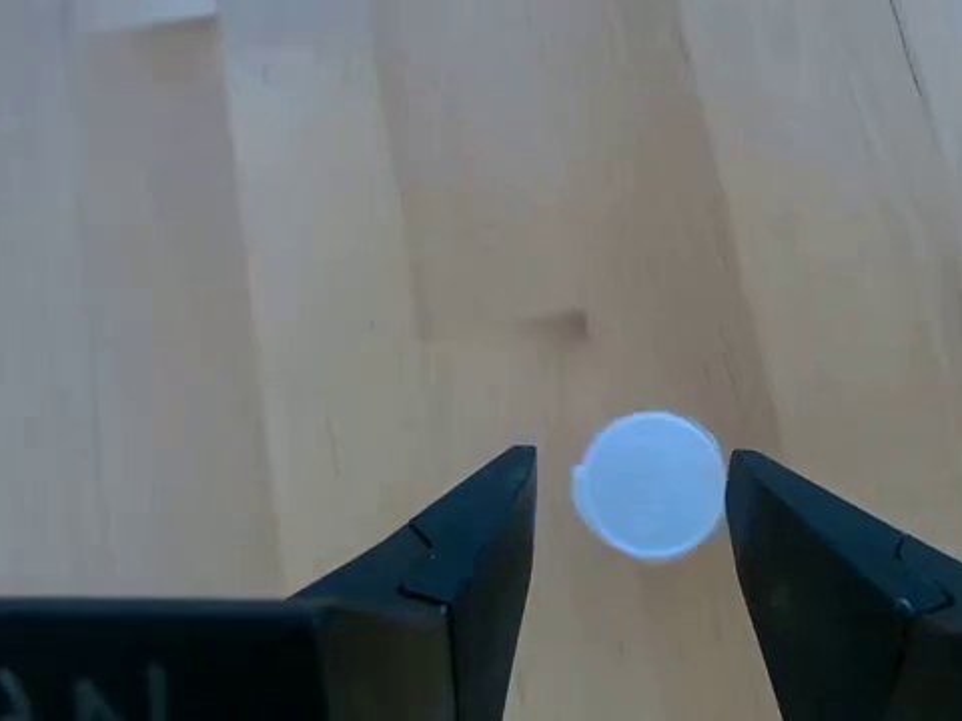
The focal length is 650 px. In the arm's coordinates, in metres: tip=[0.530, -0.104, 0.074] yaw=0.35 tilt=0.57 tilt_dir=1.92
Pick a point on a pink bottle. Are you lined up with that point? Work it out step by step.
Pink bottle: at (652, 483)
Spot straight below the gripper: (629, 482)
Gap right in the picture ≈ 0.004 m
Gap up in the picture ≈ 0.000 m
Picture right, in the arm's axes = (cos(yaw), sin(yaw)) = (cos(0.35), sin(0.35)) = (0.939, 0.343)
Picture up, in the arm's axes = (-sin(yaw), cos(yaw)) = (-0.343, 0.939)
Move = gap right × picture right + gap up × picture up = 0.004 × (0.939, 0.343) + 0.000 × (-0.343, 0.939) = (0.004, 0.001) m
New position = tip + move = (0.530, -0.104) + (0.004, 0.001) = (0.534, -0.103) m
Length of the move = √(0.004² + 0.001²) = 0.004 m
Lined up (within 0.02 m)? 0.004 < 0.02, so yes
